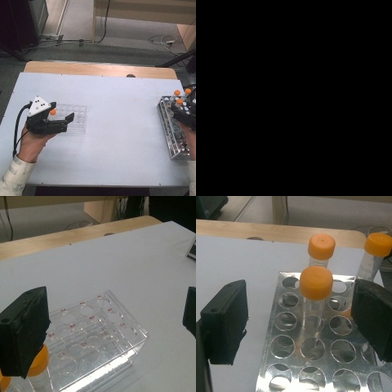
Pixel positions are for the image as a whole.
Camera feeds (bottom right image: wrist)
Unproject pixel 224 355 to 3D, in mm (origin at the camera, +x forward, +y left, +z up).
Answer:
(72, 28, -25)

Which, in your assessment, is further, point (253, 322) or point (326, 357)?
point (253, 322)

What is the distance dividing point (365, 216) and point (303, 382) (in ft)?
6.965

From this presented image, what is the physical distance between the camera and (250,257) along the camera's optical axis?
1.069 feet

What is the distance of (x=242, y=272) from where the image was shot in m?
0.300

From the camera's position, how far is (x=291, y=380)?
0.124 metres

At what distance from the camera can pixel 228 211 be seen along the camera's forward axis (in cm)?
190.3

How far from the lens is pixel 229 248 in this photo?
1.124 feet

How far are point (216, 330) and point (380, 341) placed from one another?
7.1 cm

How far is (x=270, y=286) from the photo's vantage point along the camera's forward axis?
0.281m

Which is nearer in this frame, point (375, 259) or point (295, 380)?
point (295, 380)

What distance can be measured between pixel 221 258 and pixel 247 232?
0.129 meters

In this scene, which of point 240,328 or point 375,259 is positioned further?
point 375,259

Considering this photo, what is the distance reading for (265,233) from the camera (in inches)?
16.36

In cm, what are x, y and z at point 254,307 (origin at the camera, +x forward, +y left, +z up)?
(25.4, 5.7, -1.9)

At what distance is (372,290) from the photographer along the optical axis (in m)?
0.088

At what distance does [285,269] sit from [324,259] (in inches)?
6.67
